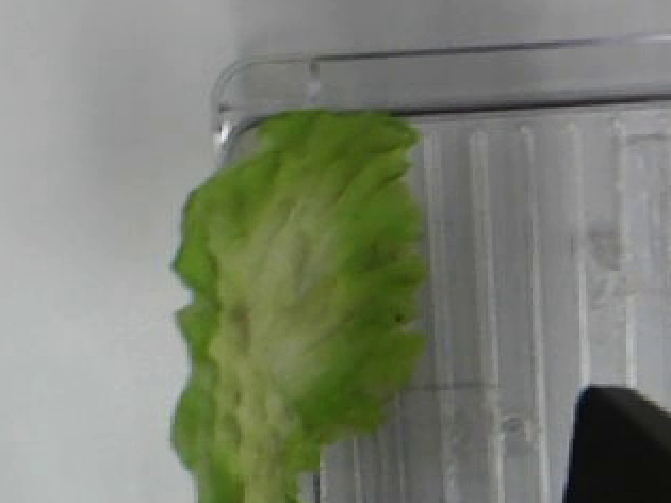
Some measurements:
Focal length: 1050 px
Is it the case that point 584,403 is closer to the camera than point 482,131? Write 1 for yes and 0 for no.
1
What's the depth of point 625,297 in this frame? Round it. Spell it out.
Twenty-seven centimetres.
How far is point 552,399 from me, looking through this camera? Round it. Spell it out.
Twenty-seven centimetres.
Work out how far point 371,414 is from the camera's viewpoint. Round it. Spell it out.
Twenty-six centimetres.
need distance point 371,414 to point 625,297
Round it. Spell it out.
Seven centimetres.
